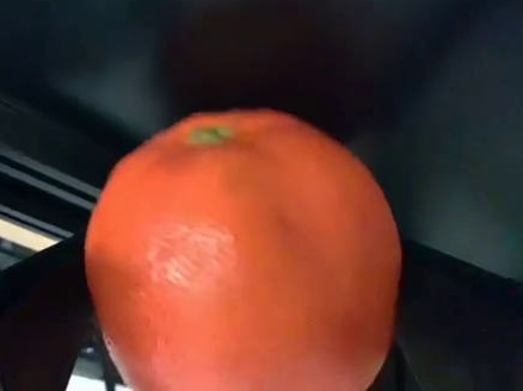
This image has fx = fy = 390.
The separation between the fingertips and the orange measures 4.4 cm.
